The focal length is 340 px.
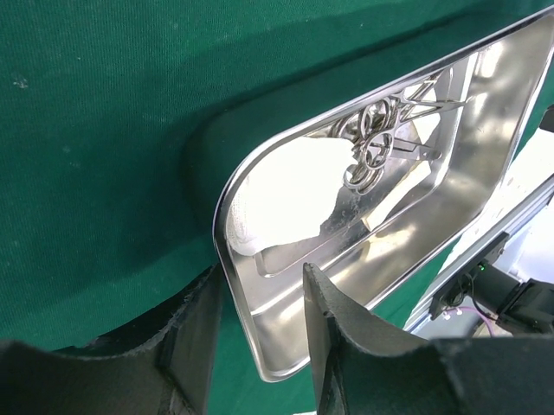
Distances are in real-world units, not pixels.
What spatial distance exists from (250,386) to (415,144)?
0.763 ft

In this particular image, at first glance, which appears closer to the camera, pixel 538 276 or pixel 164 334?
pixel 164 334

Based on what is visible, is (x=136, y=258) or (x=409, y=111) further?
(x=409, y=111)

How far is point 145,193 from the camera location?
0.14 m

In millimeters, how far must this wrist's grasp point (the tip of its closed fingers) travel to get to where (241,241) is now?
14

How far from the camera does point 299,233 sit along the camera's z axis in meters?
0.18

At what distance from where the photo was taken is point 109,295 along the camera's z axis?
0.15 metres

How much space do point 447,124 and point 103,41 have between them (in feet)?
0.79

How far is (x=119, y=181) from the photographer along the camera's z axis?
0.13m

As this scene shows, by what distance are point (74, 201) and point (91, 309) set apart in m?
0.05

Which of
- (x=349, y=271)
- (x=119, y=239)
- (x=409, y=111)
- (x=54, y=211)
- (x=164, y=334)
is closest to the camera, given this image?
(x=164, y=334)

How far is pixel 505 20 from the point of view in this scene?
0.571ft

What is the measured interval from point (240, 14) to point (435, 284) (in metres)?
0.47

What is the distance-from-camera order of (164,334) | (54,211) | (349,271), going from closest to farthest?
(164,334)
(54,211)
(349,271)

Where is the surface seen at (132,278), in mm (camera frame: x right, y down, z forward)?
(-68, 31, 153)

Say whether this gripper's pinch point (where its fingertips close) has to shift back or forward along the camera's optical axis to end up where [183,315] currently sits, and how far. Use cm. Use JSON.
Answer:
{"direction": "back", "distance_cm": 6.0}

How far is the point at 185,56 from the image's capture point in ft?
0.39

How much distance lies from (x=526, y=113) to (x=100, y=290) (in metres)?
0.28

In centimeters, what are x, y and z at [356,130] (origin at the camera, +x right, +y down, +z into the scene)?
(4.0, -4.4, 18.5)

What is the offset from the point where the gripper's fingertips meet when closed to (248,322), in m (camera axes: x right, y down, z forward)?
(-0.007, 0.023, -0.004)

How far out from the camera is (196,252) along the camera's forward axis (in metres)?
0.17

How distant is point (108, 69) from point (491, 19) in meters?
0.20

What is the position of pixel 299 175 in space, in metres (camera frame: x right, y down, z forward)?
(0.008, -0.016, 0.159)

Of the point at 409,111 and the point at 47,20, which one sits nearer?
the point at 47,20

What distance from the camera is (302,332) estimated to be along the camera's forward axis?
0.731ft

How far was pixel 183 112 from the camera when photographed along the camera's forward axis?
12.9cm

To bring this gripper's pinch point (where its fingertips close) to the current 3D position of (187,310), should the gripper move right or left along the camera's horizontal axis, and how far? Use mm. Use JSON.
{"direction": "left", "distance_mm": 18}
